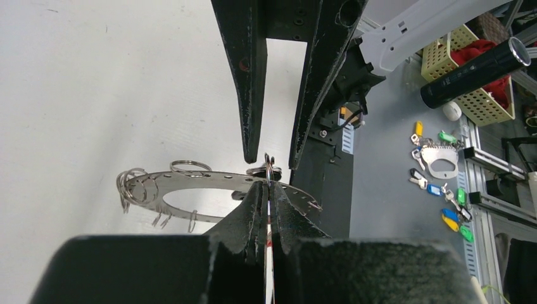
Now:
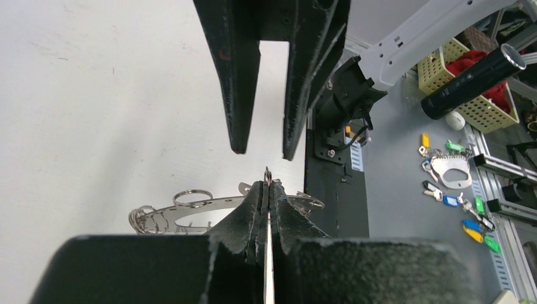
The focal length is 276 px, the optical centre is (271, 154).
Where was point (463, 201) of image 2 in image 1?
[446, 191]
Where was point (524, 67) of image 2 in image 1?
[528, 63]
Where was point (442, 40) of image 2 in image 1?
[447, 30]
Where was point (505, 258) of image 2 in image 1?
[476, 247]
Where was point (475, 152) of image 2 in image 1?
[466, 145]
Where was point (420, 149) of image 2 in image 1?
[413, 136]
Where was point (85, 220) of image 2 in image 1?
[72, 180]
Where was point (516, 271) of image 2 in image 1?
[484, 260]
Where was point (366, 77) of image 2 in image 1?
[366, 61]
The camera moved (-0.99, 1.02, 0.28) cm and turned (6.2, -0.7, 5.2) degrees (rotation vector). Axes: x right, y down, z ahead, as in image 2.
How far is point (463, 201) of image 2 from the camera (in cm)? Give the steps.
In image 1: (446, 191)
Lens distortion: small
Without the rotation = (446, 191) rotated by (-6.2, 0.7, -5.2) degrees = (458, 206)
Parallax in x = 458 − 463 = -5 px, too small to triangulate
Depth by eye ≈ 63.4 cm
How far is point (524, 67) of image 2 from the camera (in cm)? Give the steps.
In image 1: (528, 63)
Lens distortion: small
Without the rotation = (528, 63) rotated by (-6.2, 0.7, -5.2) degrees = (518, 72)
Parallax in x = 518 − 524 = -6 px, too small to triangulate
Depth by eye ≈ 57.5 cm
